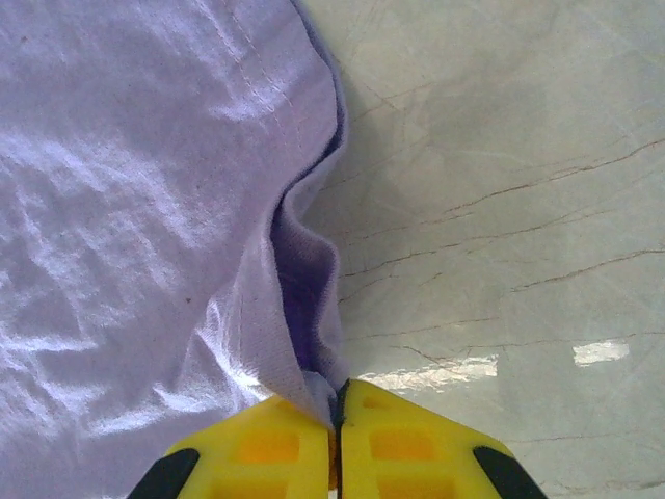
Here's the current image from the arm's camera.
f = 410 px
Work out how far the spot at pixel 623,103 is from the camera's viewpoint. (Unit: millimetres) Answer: 93 millimetres
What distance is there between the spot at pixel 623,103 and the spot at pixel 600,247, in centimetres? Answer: 3.4 centimetres
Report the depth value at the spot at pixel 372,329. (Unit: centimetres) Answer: 12.8 centimetres
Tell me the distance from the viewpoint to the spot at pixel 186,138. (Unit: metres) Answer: 0.130 metres
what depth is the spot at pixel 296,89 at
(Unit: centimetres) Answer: 11.3 centimetres
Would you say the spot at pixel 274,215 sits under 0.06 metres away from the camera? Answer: no
